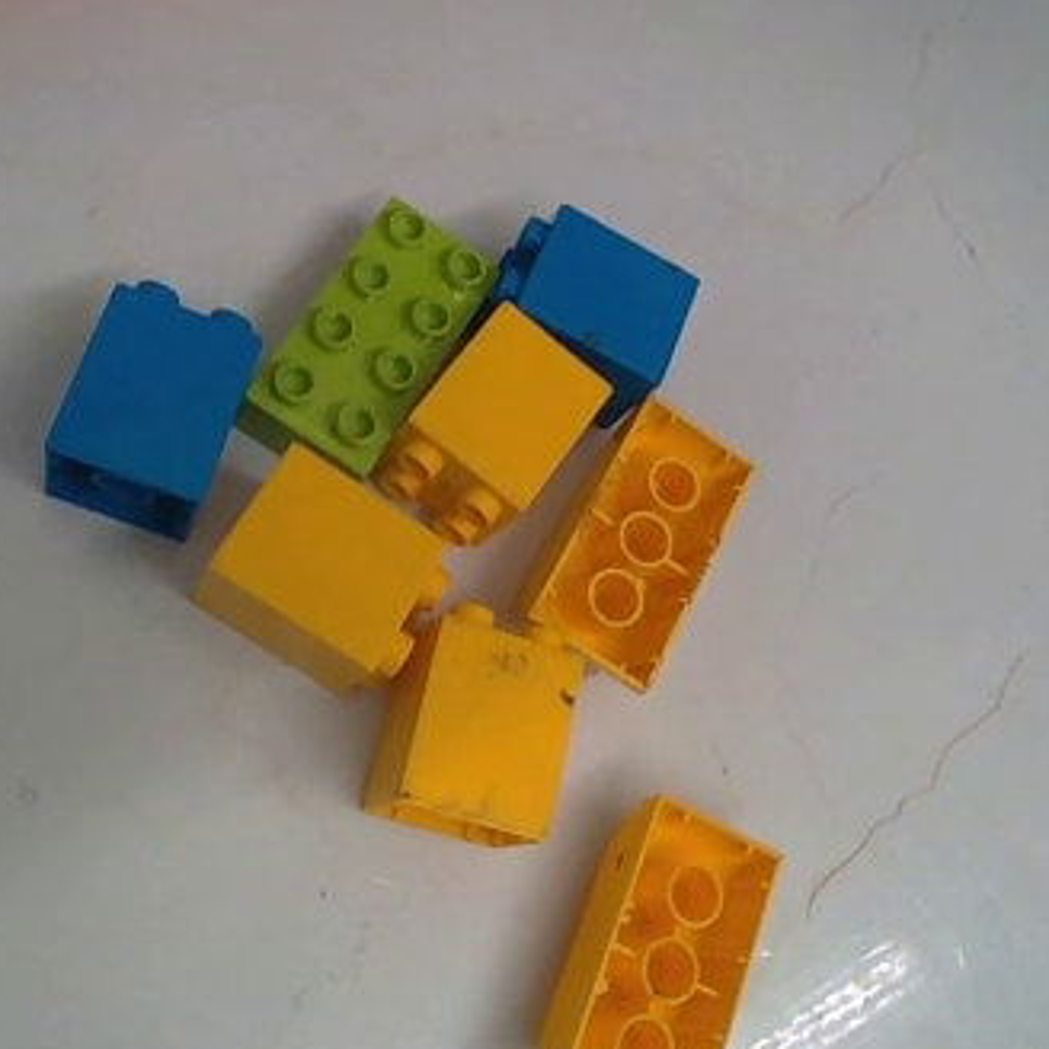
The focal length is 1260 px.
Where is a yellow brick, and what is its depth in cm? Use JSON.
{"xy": [503, 417], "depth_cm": 27.1}
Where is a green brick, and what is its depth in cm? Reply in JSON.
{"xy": [375, 337], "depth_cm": 28.1}
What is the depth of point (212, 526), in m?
0.27
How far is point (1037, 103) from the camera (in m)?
0.41
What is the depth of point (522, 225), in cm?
32.6
